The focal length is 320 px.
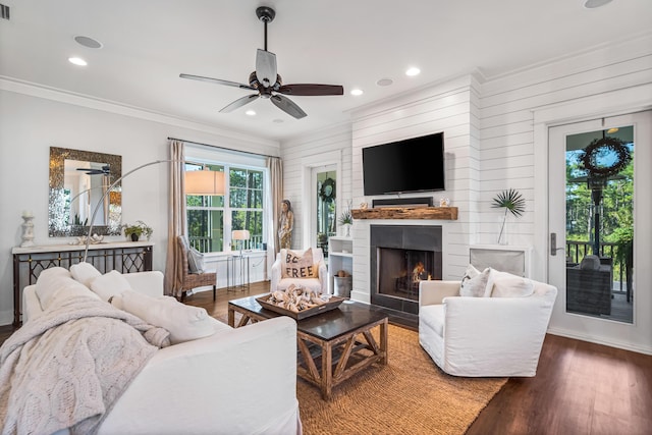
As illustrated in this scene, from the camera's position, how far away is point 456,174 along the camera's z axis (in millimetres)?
3730

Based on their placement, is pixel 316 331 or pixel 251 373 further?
pixel 316 331

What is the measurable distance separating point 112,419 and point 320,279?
3180 millimetres

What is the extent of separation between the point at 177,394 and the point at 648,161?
13.4 ft

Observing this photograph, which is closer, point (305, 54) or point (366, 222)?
point (305, 54)

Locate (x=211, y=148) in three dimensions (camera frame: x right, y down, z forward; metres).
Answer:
(-1.97, -1.19, 5.59)

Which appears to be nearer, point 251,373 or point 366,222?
point 251,373

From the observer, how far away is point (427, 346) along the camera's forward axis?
9.37 feet

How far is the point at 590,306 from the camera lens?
10.7 ft

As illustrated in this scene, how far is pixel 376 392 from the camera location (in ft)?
7.48

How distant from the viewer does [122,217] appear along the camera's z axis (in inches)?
181

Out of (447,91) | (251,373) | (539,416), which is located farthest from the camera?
(447,91)

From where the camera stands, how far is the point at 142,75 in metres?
3.64

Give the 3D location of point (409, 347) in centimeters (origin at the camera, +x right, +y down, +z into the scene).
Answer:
(78, 123, 306)

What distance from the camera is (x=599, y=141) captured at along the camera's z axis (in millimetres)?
3205

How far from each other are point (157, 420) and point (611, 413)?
8.60 ft

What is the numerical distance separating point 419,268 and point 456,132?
68.3 inches

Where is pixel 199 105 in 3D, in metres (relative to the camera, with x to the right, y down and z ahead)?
(-1.79, -1.58, 4.58)

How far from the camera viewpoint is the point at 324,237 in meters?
5.94

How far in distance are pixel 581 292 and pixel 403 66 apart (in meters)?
2.96

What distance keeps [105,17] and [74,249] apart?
8.86 ft

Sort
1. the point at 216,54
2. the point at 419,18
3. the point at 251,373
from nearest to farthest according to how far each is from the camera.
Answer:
the point at 251,373 → the point at 419,18 → the point at 216,54

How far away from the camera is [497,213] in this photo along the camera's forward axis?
368cm
